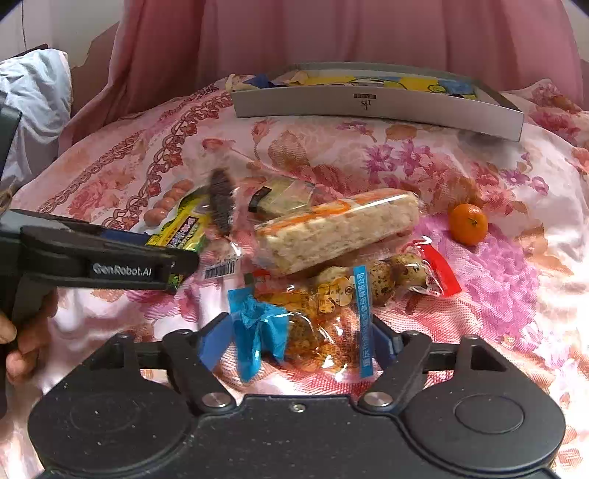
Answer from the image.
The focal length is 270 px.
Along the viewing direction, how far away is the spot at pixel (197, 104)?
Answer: 35.5 cm
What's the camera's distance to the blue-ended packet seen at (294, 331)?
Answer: 13.4 cm
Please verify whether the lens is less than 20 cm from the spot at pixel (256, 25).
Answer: no
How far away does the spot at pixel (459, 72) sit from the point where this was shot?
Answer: 44.1 cm
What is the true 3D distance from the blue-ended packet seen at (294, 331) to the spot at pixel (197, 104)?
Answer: 37.8 cm
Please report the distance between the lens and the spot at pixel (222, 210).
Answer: 21.8 cm
